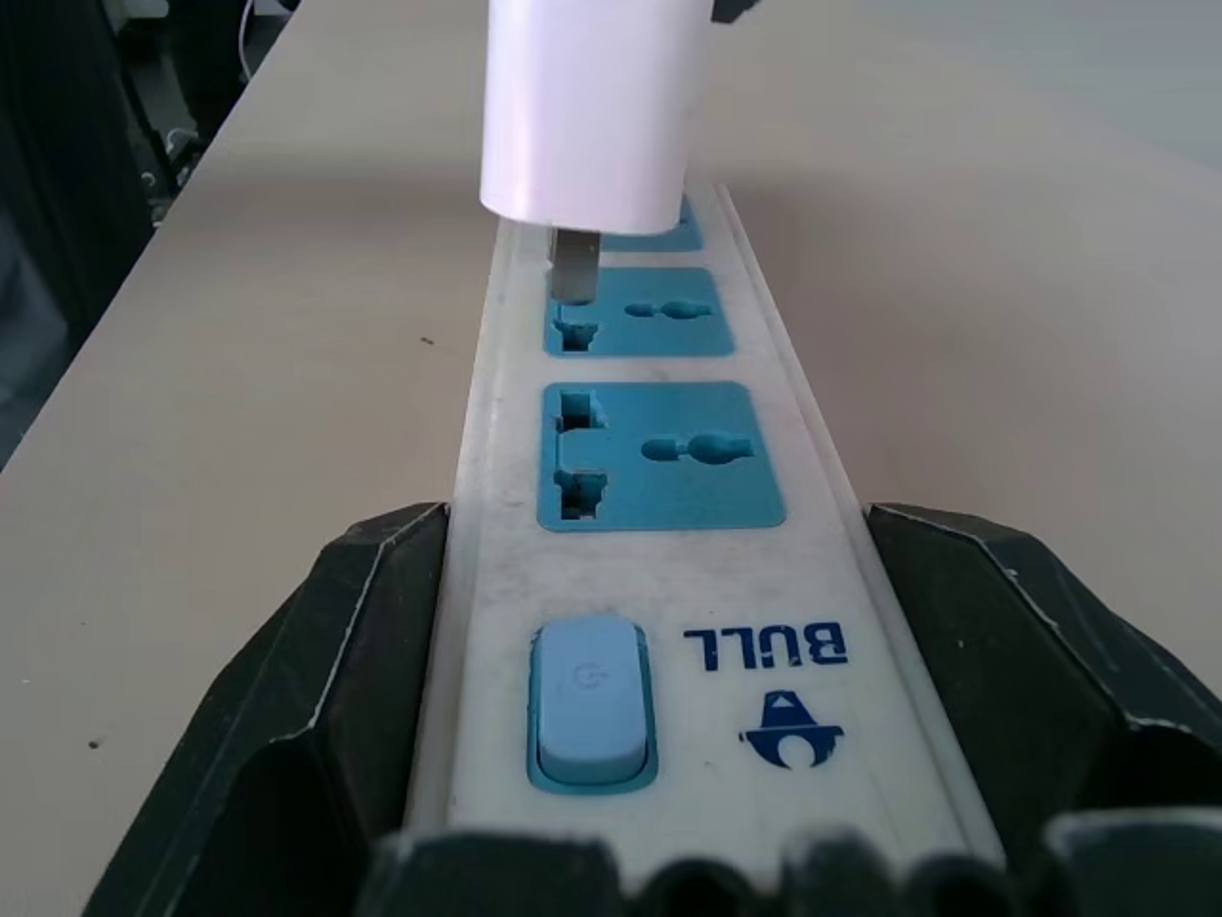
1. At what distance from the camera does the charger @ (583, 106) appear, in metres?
Close to 0.084 metres.
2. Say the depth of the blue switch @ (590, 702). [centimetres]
Estimated at 7.4 centimetres.
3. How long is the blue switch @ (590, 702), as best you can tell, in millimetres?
Around 18 millimetres long.
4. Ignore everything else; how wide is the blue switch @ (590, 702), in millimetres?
Looks like 12 millimetres.
